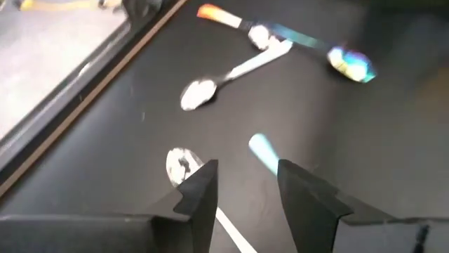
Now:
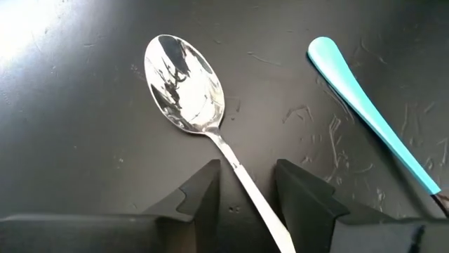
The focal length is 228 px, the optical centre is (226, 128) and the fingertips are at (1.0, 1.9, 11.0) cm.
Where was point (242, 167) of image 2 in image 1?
[227, 221]
